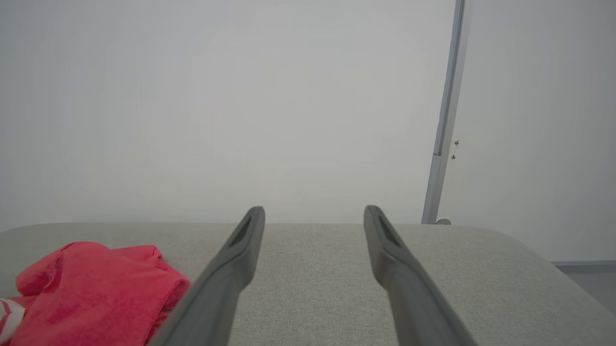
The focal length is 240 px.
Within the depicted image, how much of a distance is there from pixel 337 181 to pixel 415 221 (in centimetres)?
23.9

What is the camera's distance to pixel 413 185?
24.09 inches

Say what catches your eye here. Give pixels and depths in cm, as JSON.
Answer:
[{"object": "garment", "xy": [90, 285], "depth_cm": 20.4}]

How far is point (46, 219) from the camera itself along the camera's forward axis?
2.314 feet

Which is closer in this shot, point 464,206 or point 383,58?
point 383,58

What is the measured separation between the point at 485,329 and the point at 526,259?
0.203m

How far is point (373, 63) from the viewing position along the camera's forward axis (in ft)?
1.750

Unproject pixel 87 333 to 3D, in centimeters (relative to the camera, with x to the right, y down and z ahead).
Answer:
(-17.3, 12.6, 17.6)

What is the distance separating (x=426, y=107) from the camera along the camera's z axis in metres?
0.553

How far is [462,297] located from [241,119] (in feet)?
1.756

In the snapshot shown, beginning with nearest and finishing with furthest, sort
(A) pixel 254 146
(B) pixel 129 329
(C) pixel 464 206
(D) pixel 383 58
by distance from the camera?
(B) pixel 129 329
(D) pixel 383 58
(A) pixel 254 146
(C) pixel 464 206

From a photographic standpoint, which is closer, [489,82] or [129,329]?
[129,329]

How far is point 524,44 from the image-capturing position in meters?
0.558

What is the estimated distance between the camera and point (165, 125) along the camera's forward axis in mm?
596

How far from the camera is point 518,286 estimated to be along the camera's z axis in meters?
0.300

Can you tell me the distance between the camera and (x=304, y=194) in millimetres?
634

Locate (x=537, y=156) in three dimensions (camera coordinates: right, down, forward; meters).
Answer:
(0.619, -0.046, 0.636)

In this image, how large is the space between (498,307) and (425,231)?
0.590 ft
